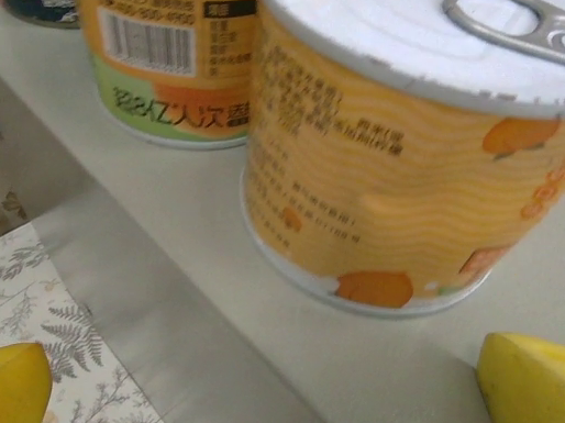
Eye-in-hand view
Input: Work out how far the gripper fingertips are from the pale pull-tab lid. A rough figure will do.
Output: About 9 cm
Input: Compute the x-y correction (tool frame, no approach) needed to point the gripper at the peach can at pixel (x=168, y=33). A rough figure will do.
Output: 2 cm left, 6 cm up
Input: Measured only along the gripper's pointing direction, how far away from the fingertips is the peach can at pixel (x=168, y=33)? A rough figure will do.
Output: About 5 cm
